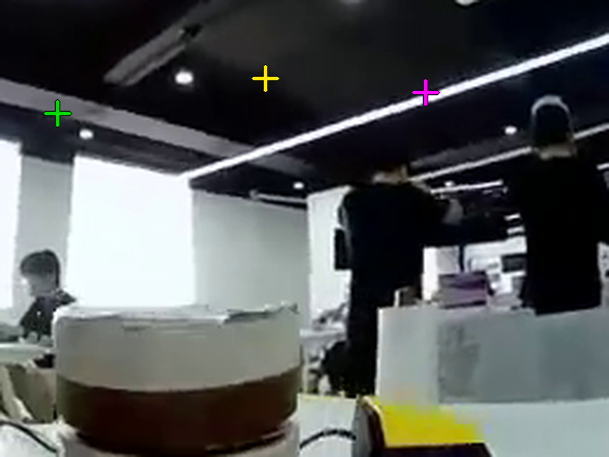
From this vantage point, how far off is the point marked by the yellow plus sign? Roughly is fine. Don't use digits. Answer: Thirteen feet
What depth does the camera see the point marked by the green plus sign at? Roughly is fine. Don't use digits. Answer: Thirteen feet
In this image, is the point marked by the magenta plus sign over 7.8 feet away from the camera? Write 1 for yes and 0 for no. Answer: 1
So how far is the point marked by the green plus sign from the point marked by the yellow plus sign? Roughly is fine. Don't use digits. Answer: Six feet
